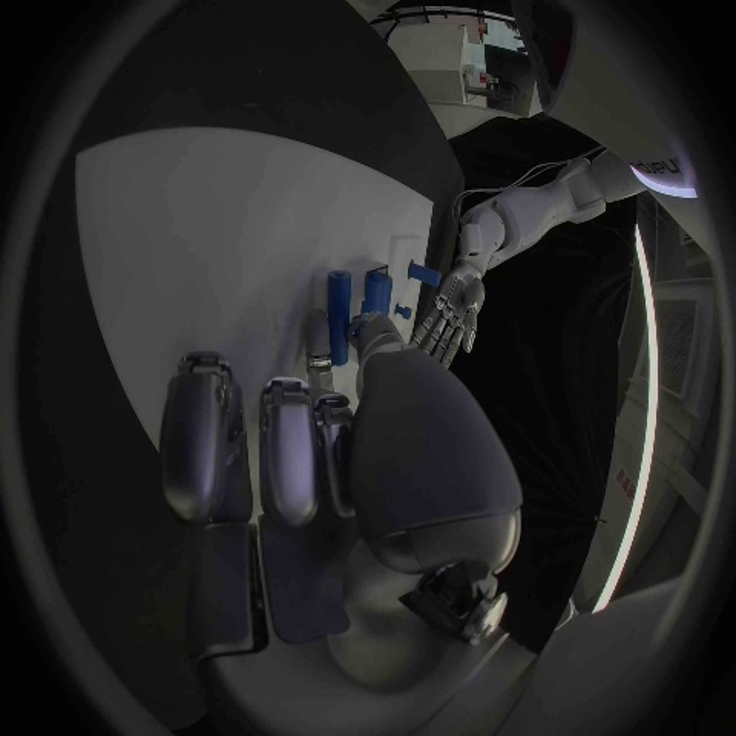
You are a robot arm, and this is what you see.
Tell me the distance between point (221, 249) and point (226, 236). Report lengths in cm.
0.5 cm
So how much further back is point (319, 174) than point (221, 249), then?
A) 1.5 cm B) 3.1 cm C) 6.2 cm D) 0.8 cm
B)
Which has more distance from the camera: point (226, 236) or point (298, 345)?
A) point (226, 236) B) point (298, 345)
B)
Work out whether point (307, 236) or point (397, 147) is the more distant one.
A) point (307, 236) B) point (397, 147)
B)
Could you estimate how far point (301, 239) is from the camera?
A) 19.4 cm B) 11.0 cm
B)
distance point (298, 345) and point (307, 236)
A) 3.6 cm B) 5.6 cm C) 8.8 cm
B)
Tell me how far it is between point (319, 174) and point (397, 147).
A) 11.9 cm B) 25.0 cm
A)
